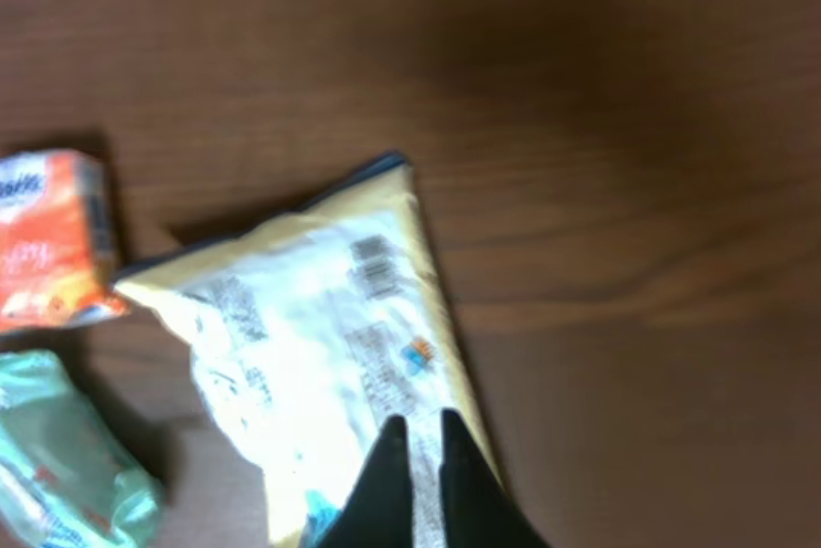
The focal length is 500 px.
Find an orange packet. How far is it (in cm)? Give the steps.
Pixel: (29, 205)
Edges: (20, 155), (51, 326)
Apparent size = sqrt((51 - 20)^2 + (326 - 155)^2) = 174 px
Real size ≈ 7.5 cm
Distance = focal length * real size / apparent size = 500 * 7.5 / 174 = 21.6 cm
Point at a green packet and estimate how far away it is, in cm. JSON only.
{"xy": [70, 493], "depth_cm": 20.7}
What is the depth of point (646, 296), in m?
0.252
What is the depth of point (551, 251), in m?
0.248
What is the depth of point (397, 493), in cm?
6.6
